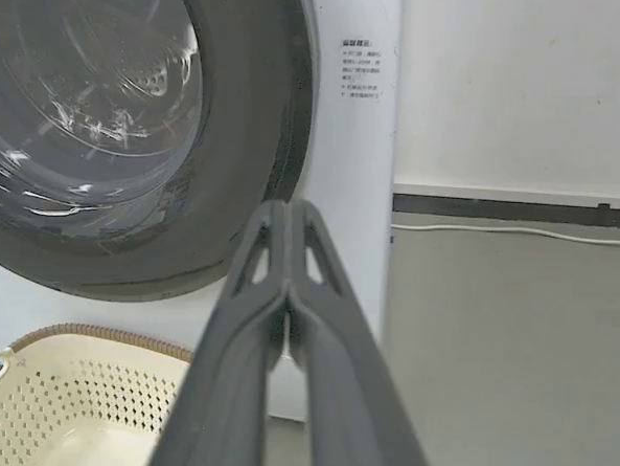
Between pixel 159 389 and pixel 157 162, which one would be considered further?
pixel 159 389

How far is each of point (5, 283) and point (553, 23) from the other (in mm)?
906

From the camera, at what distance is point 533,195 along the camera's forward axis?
1001mm

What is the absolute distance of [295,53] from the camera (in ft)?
1.16

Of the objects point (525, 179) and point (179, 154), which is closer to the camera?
point (179, 154)

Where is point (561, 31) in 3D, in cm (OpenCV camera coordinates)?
(41.6, -33.2, 84.2)

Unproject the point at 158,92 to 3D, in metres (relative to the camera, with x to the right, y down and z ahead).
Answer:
(-0.144, -0.133, 0.468)

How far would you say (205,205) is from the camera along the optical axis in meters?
0.45

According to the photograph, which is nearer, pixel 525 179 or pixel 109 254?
pixel 109 254

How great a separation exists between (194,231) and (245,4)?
0.21 metres

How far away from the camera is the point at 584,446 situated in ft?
2.17

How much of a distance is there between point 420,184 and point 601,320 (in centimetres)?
39.0

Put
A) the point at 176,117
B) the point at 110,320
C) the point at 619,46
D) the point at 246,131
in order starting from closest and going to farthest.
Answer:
the point at 246,131 < the point at 176,117 < the point at 110,320 < the point at 619,46

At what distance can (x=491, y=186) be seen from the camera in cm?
101.6

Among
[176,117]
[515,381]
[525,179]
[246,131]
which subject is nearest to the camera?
[246,131]

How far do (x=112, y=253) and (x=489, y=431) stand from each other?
20.14 inches

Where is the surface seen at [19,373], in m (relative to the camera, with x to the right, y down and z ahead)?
(-0.346, 0.167, 0.599)

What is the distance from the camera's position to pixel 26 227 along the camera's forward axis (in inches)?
20.12

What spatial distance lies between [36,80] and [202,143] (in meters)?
0.21

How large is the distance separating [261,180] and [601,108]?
747 mm

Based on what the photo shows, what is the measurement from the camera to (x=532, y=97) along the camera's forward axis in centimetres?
90.7

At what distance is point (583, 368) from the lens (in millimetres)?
757

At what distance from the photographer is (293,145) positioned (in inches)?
15.30
